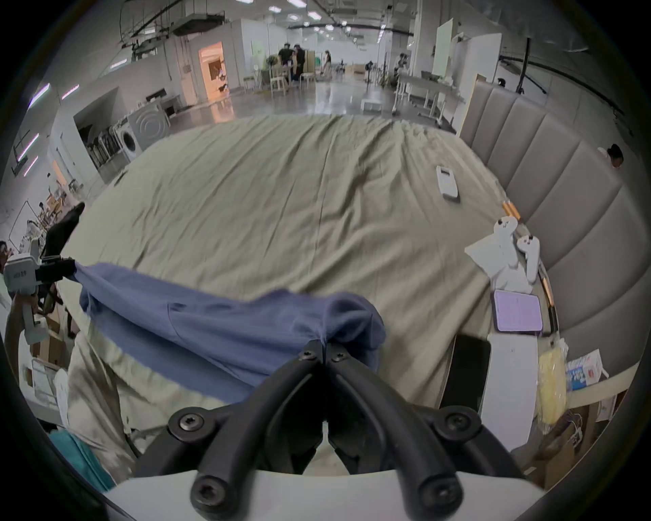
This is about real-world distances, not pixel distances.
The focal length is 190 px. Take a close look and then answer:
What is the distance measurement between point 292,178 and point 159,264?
35.0cm

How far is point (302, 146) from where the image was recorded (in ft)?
1.710

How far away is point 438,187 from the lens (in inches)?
16.35

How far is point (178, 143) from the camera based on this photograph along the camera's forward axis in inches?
27.40

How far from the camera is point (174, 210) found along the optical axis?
14.82 inches

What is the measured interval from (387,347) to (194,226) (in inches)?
16.57

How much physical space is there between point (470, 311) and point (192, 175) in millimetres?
764

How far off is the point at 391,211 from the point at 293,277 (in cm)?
23.0

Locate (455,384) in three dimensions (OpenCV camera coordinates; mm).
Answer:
(175, 167, 186)

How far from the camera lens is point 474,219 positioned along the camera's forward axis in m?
0.359

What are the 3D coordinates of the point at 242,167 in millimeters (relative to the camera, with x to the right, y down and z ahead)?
(-230, -257, 461)

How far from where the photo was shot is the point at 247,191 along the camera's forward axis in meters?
0.400

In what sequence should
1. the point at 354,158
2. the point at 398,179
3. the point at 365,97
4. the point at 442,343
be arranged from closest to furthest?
the point at 442,343, the point at 398,179, the point at 354,158, the point at 365,97

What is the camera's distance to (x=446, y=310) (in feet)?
0.821

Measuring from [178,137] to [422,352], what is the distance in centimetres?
145.6

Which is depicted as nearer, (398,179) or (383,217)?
(383,217)

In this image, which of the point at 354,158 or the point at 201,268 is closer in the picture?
the point at 201,268

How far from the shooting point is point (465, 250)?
0.311 m

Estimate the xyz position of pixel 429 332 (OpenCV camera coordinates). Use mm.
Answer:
(145, 101, 234)

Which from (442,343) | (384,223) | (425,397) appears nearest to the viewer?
(425,397)

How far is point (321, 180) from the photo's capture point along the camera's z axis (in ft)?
1.360

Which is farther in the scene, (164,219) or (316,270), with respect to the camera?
(164,219)

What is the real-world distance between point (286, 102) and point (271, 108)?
0.371 m
